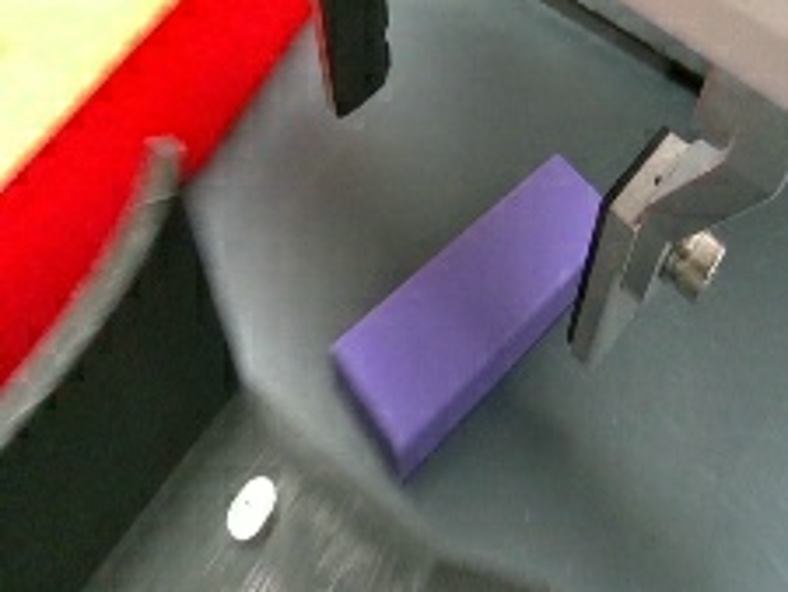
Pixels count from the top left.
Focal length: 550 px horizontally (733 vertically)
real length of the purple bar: 9.9 cm
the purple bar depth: 16.0 cm
